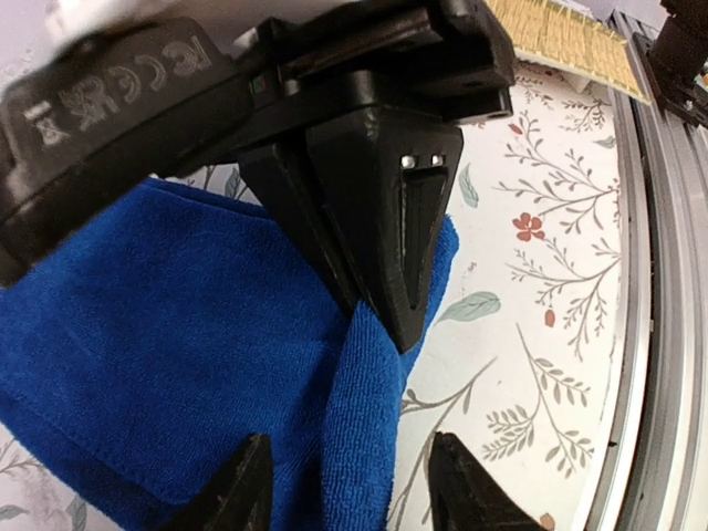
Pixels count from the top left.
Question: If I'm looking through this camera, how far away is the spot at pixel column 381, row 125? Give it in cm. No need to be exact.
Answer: About 8 cm from the camera.

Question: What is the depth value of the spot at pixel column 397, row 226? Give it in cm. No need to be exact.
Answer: Its depth is about 10 cm.

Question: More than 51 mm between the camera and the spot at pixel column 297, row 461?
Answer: yes

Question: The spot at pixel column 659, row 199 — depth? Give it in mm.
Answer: Close to 195 mm.

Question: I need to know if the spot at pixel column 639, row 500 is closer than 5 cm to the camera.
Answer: no

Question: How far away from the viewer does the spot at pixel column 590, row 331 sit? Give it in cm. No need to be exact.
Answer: Approximately 15 cm.

